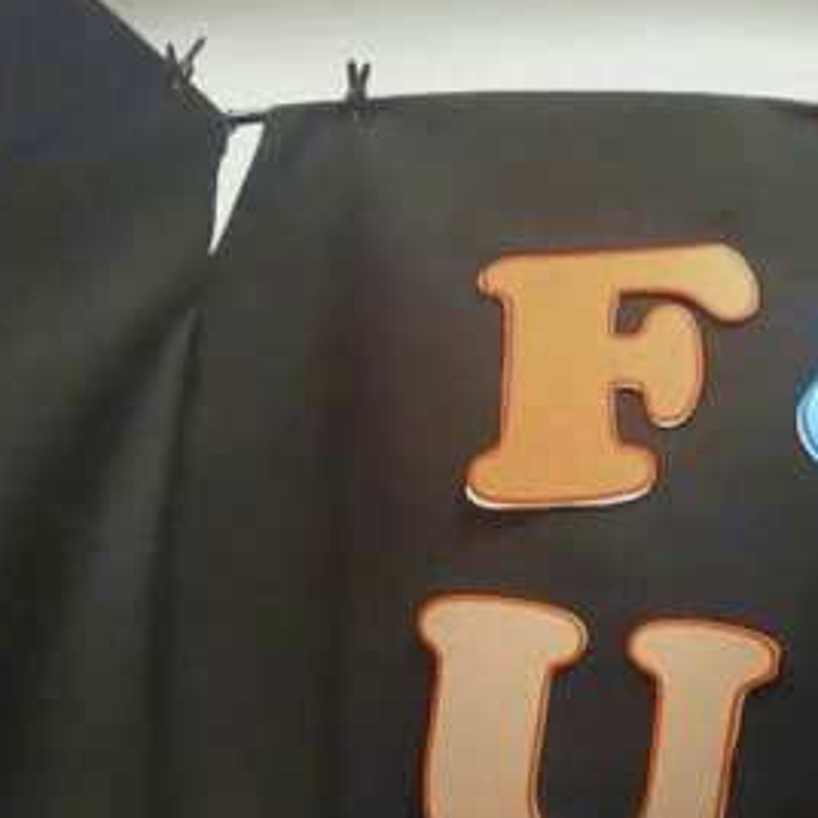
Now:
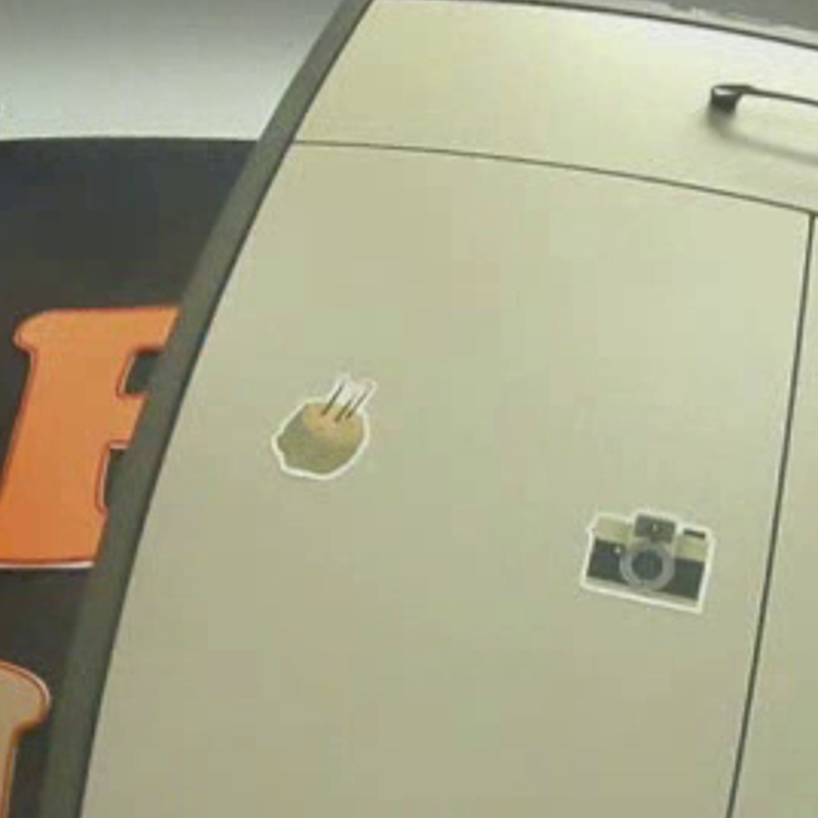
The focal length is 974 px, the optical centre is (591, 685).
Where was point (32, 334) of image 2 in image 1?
[497, 280]
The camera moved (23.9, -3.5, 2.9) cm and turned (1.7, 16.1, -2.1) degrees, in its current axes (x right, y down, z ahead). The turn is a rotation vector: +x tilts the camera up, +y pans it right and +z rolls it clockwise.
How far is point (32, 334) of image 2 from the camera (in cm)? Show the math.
Match in image 1: (497, 280)
Lens distortion: too large to triangulate
Depth by eye ~ 78.7 cm
